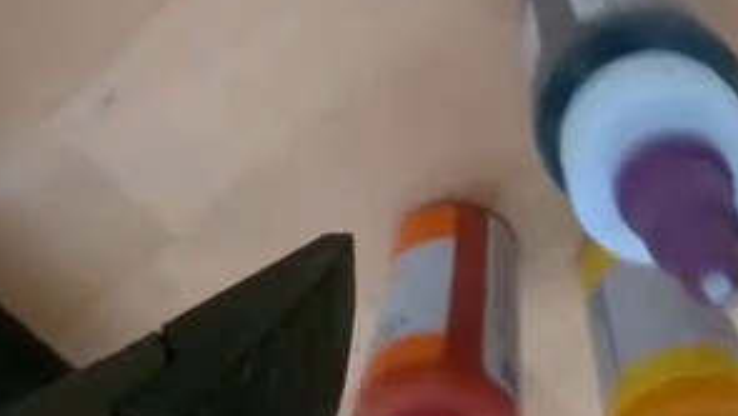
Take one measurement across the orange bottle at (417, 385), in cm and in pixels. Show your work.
Physical size ≈ 3.1 cm
Opposite edges: (361, 385), (519, 385)
Size in the image = 519 - 361 = 158 px
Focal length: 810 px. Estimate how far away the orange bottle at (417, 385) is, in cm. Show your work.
Depth = focal length * physical size / size in the image = 810 * 3.1 / 158 = 15.9 cm
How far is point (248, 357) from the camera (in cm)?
6.9
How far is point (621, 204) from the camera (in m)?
0.114
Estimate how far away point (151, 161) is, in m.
0.220
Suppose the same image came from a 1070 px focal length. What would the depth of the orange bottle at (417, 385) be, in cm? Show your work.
Depth = focal length * physical size / size in the image = 1070 * 3.1 / 158 = 21.0 cm
